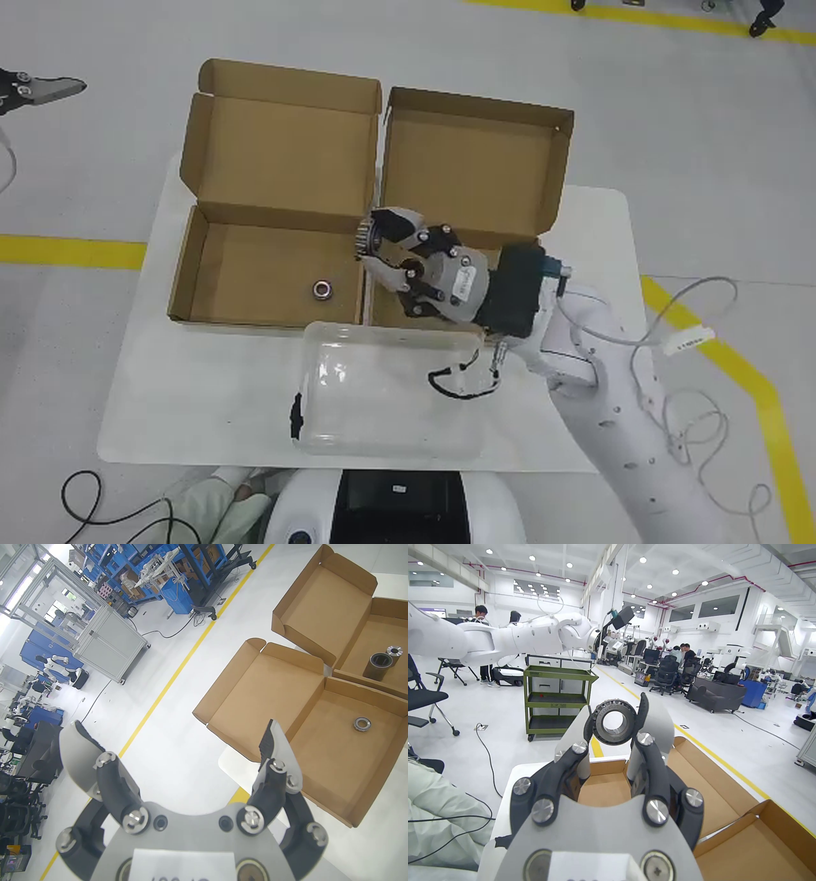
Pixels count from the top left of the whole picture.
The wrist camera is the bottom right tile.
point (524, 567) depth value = 560 centimetres
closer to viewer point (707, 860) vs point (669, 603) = point (707, 860)
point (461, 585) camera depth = 533 centimetres
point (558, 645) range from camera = 50 centimetres
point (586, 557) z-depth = 474 centimetres
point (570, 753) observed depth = 8 centimetres
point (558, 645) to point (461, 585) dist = 850 centimetres
